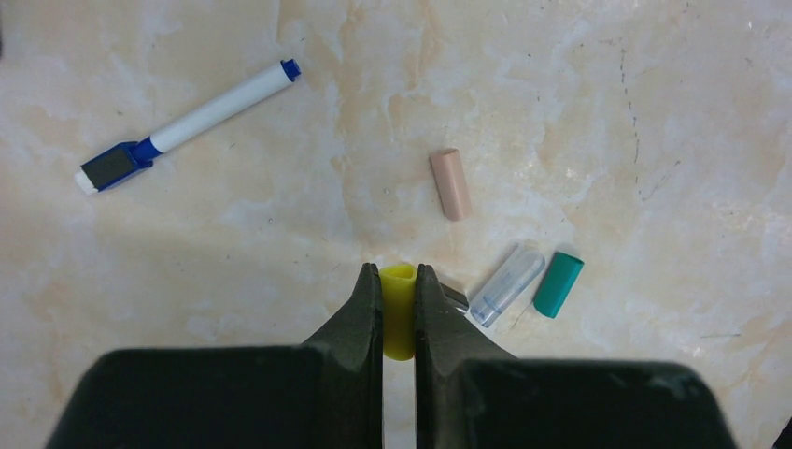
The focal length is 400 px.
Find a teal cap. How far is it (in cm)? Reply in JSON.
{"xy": [565, 267], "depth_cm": 18.8}
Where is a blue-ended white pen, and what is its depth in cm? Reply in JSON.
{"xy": [124, 159], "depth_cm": 17.1}
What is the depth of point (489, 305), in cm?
19.2
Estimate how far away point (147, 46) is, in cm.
17.1
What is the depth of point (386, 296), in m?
0.114
